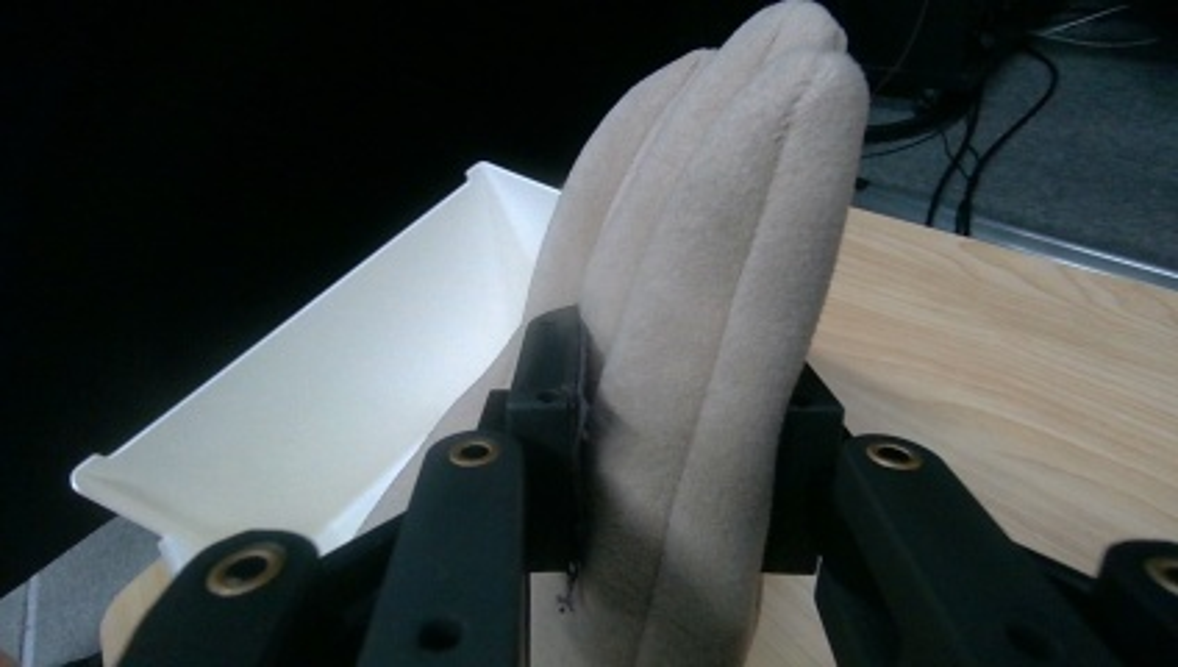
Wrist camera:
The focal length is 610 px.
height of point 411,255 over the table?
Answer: 11.9cm
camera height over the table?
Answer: 31.5cm
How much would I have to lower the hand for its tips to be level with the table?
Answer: 23.2cm
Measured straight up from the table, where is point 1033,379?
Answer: 0.0cm
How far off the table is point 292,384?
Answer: 10.0cm
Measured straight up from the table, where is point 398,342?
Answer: 7.4cm
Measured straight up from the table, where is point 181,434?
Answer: 11.8cm
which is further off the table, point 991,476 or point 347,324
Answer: point 347,324
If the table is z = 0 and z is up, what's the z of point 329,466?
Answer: 3.3cm
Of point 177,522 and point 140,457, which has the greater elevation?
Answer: point 140,457
